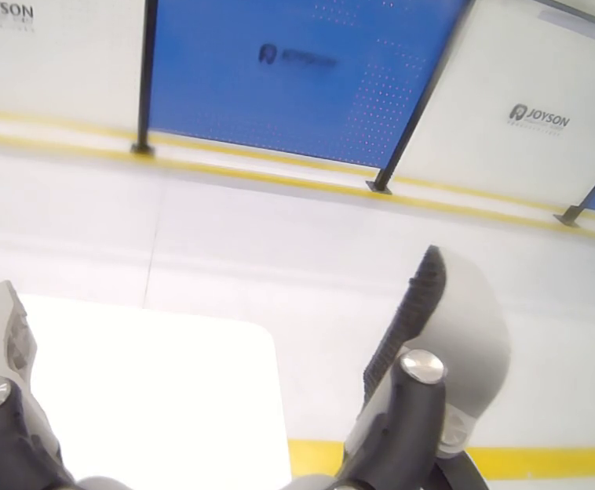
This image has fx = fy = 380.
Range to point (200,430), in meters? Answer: 0.357
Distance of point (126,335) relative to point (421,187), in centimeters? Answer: 242.7
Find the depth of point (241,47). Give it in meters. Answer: 1.842
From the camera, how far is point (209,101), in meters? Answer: 1.969
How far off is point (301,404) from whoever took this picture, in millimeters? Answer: 1135
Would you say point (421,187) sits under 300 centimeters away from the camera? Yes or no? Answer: Yes
